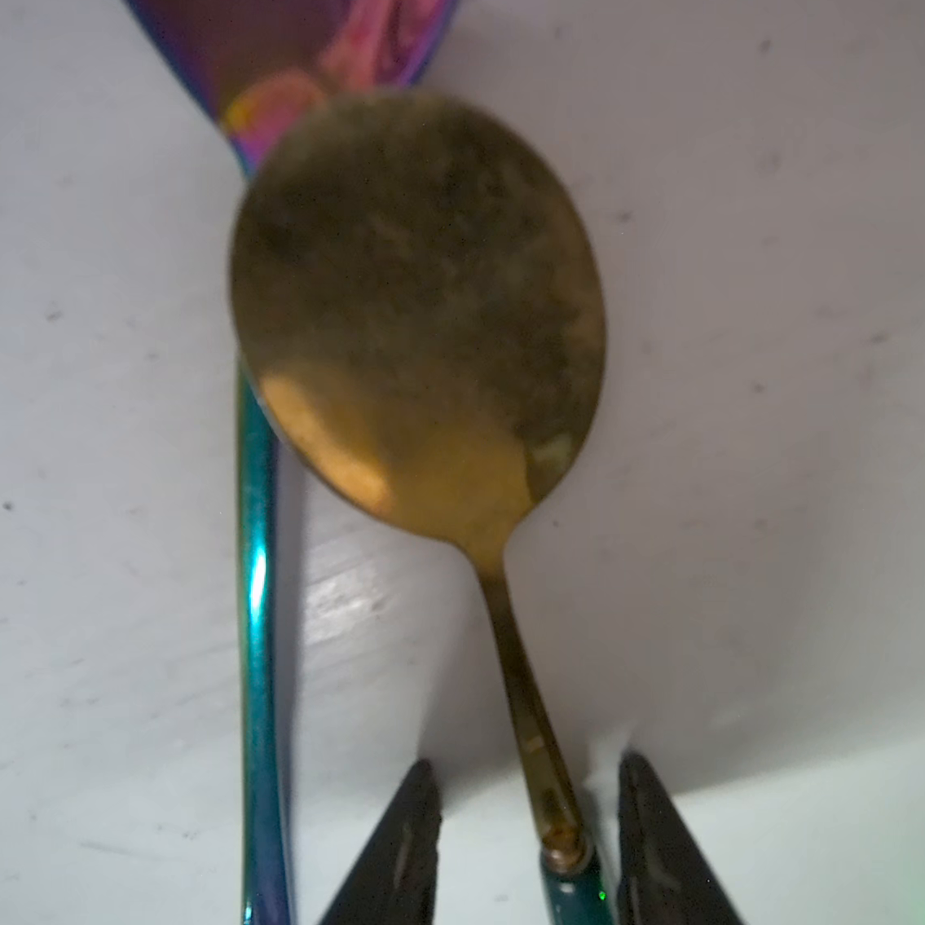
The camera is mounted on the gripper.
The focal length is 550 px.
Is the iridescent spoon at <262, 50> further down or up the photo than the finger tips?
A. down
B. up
B.
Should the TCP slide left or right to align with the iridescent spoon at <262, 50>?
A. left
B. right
A.
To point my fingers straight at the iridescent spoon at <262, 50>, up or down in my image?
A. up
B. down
A.
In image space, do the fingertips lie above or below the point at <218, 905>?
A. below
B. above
B.
